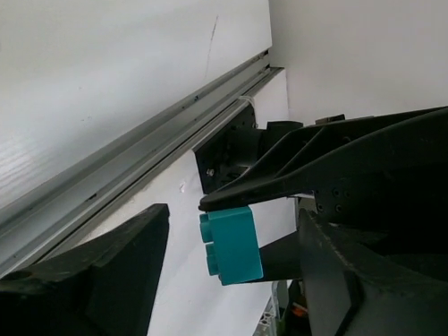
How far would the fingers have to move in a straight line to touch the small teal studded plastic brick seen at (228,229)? approximately 0.3 in
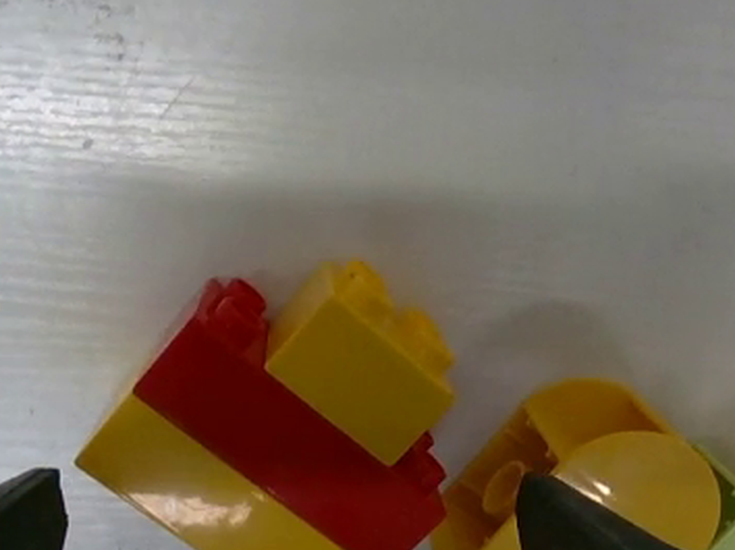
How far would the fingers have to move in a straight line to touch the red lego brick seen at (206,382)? approximately 1.0 in
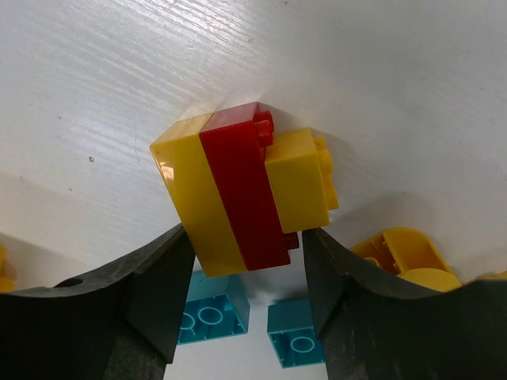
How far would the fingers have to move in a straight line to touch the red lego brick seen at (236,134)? approximately 2.2 in
